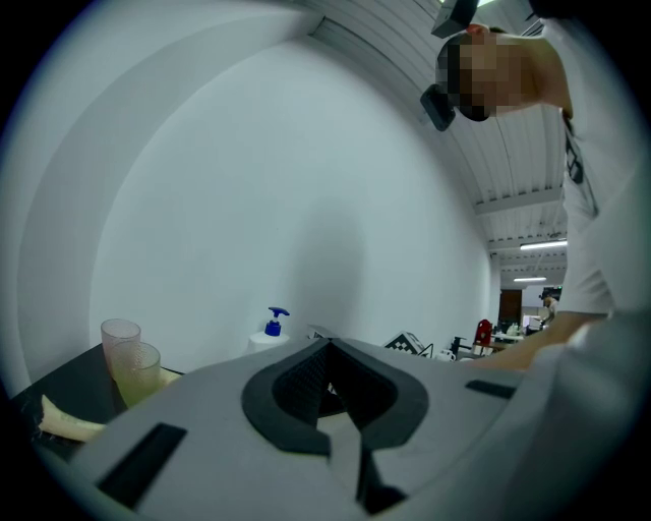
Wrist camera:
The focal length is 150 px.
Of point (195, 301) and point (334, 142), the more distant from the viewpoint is point (334, 142).
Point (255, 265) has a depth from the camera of 335 mm.
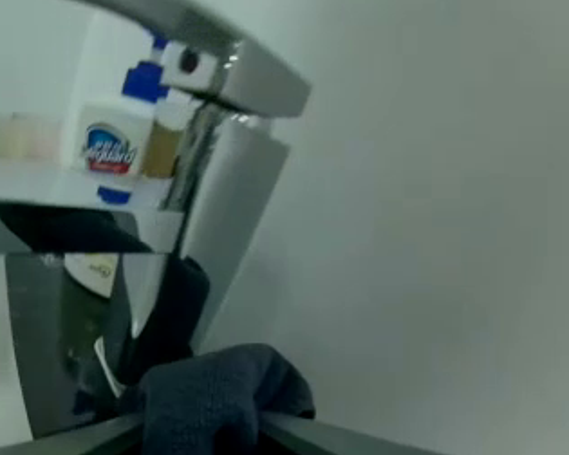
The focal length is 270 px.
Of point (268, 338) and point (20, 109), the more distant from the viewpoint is point (20, 109).
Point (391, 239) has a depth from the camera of 136 mm.
